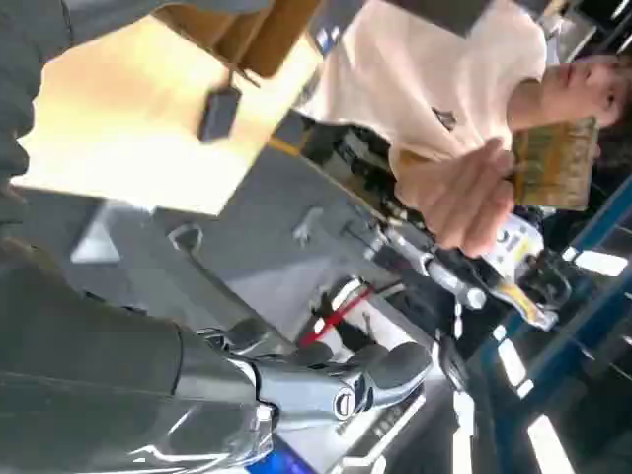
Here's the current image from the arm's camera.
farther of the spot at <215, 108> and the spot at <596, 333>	the spot at <596, 333>
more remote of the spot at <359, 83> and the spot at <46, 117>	the spot at <359, 83>
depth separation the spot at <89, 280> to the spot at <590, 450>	1.10 m
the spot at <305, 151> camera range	2.79 m
